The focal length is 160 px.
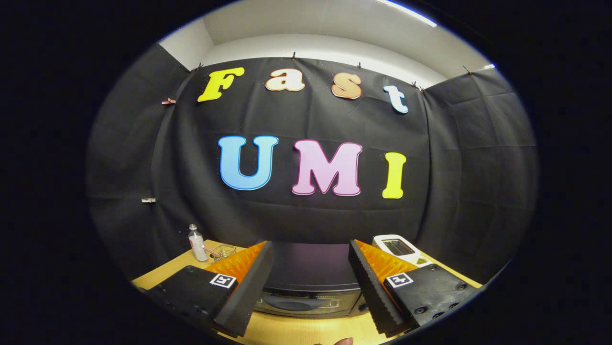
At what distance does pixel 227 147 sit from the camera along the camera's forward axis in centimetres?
72.4

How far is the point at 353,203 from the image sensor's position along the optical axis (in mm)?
815

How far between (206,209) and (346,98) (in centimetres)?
109.5

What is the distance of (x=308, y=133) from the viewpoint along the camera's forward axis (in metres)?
0.795

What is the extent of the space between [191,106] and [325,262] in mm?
1178

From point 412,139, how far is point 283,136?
855mm

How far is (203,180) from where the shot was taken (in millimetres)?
692

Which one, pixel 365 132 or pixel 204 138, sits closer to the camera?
pixel 204 138

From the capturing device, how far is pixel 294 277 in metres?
0.253

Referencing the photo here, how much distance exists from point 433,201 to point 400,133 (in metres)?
0.592

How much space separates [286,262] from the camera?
0.314 metres

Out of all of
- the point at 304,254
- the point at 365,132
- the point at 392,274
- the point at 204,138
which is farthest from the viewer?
the point at 365,132

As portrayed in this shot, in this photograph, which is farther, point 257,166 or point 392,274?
point 257,166

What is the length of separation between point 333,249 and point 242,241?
0.569m

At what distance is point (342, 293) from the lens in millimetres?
199

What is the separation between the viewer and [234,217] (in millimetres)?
722

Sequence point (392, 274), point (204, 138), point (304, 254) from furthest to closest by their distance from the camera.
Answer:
point (204, 138) > point (304, 254) > point (392, 274)

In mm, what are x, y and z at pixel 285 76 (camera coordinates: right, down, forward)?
(-163, -739, 782)

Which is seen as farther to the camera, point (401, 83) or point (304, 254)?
point (401, 83)

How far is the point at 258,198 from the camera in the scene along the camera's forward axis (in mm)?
744

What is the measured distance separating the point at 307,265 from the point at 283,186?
1.683 ft

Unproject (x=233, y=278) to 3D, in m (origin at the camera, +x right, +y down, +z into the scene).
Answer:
(-0.045, 0.066, 0.064)

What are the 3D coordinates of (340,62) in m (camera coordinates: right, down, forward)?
(0.222, -1.013, 0.853)
